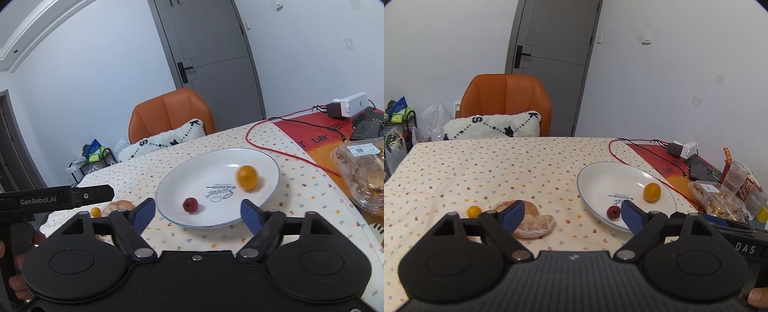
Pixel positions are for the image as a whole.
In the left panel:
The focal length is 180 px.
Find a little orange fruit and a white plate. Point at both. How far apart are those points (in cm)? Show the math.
Little orange fruit: at (248, 177), depth ≈ 26.9 cm
White plate: at (192, 168), depth ≈ 36.4 cm
Gap in the image plane ≈ 8.9 cm
Depth gap = 36.4 − 26.9 = 9.5 cm
Total distance = √(gap in the image plane² + depth gap²) = √(8.9² + 9.5²) = 13.0 cm
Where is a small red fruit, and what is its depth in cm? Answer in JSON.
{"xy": [190, 204], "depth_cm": 26.9}
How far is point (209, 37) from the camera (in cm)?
154.7
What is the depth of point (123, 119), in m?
1.896
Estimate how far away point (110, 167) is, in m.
0.616
